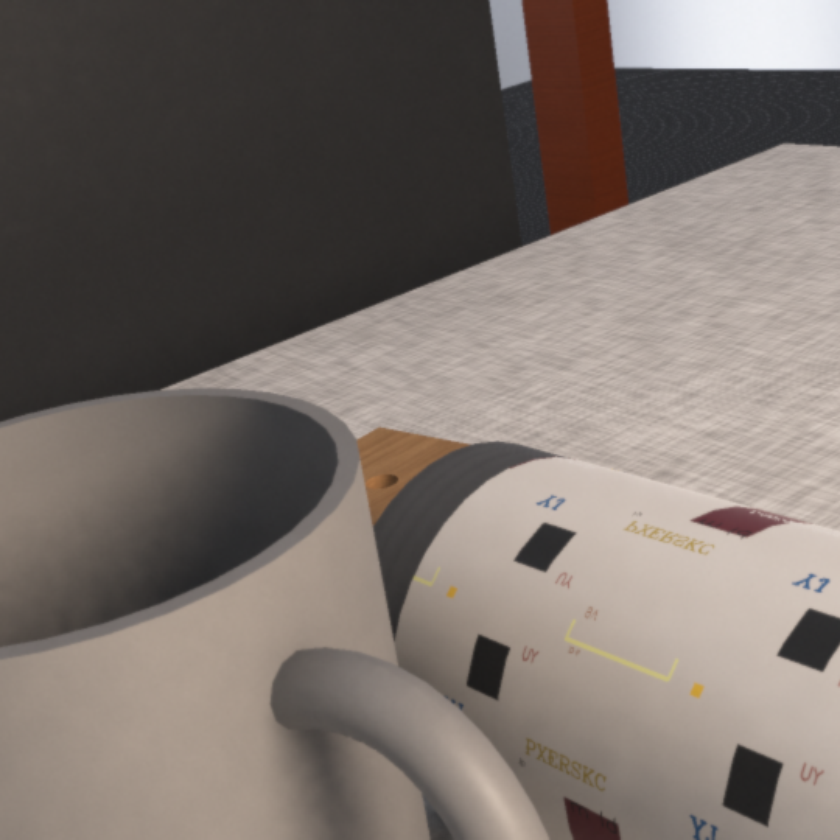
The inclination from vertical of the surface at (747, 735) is 37°.
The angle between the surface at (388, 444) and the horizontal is 0°.
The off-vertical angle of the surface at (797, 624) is 67°.
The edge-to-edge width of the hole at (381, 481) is 9 millimetres.
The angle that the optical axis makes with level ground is 22°.
